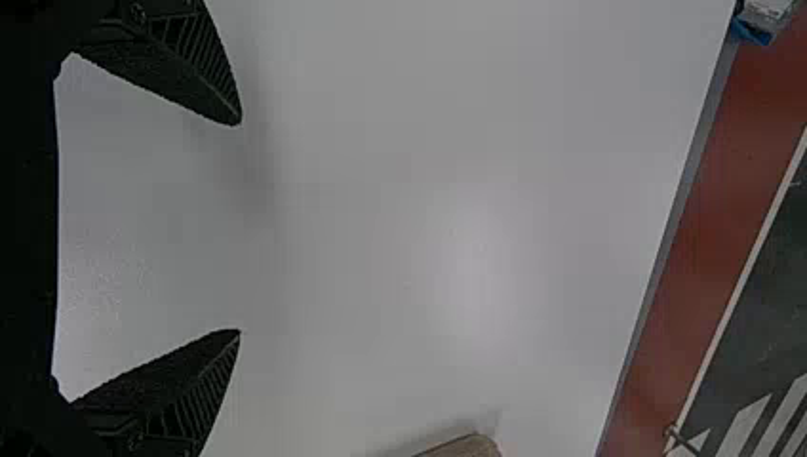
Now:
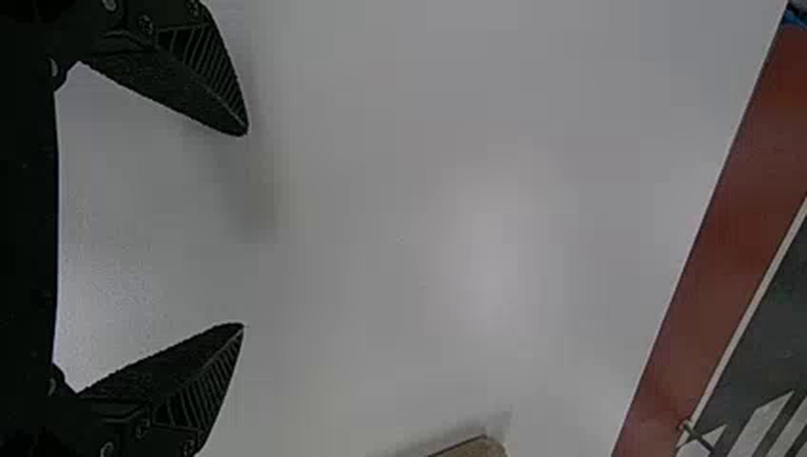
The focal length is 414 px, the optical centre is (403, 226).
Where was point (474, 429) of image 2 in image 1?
[466, 426]
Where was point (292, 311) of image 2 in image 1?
[286, 310]
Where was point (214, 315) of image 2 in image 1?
[210, 320]
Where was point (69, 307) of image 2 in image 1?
[71, 308]
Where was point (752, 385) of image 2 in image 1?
[733, 388]
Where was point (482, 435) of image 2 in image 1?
[474, 432]
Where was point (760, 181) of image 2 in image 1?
[729, 189]
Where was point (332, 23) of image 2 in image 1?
[323, 37]
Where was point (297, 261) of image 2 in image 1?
[292, 261]
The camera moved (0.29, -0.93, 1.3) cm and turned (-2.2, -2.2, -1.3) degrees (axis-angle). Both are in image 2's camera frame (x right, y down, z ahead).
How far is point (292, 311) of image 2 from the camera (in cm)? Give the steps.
In image 1: (286, 310)
Lens distortion: small
Corrected for the turn = (286, 310) rotated by (2.2, 2.2, 1.3) degrees = (302, 290)
Shift in y = 290 − 311 = -21 px
Pixels from centre = 290 − 226 = 64 px
Depth = (focal length × move down − pixels from centre × move ahead) ÷ shift = (414 × (-0.93) − 64 × 1.3) ÷ (-21) = (-385.02 − 83.2) ÷ (-21) = -468.22 ÷ (-21) = 22.3 cm
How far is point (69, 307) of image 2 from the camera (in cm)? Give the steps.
In image 1: (71, 308)
Lens distortion: small
Corrected for the turn = (71, 308) rotated by (2.2, 2.2, 1.3) degrees = (97, 282)
Shift in x = 97 − 69 = 28 px
Pixels from centre = 97 − 403 = -306 px
Depth = (focal length × move right − pixels from centre × move ahead) ÷ shift = (414 × 0.29 − (-306) × 1.3) ÷ 28 = (120.06 − (-397.8)) ÷ 28 = 517.86 ÷ 28 = 18.5 cm
